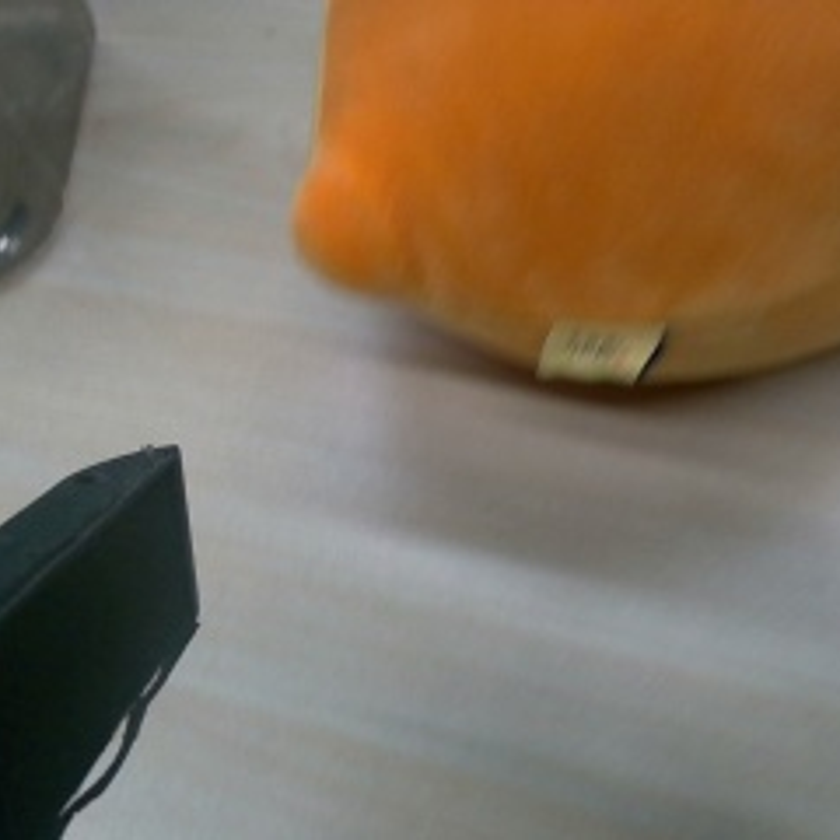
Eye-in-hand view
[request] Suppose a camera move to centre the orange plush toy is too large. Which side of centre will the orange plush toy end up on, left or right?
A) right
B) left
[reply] B)
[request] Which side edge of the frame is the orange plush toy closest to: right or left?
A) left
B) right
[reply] B)
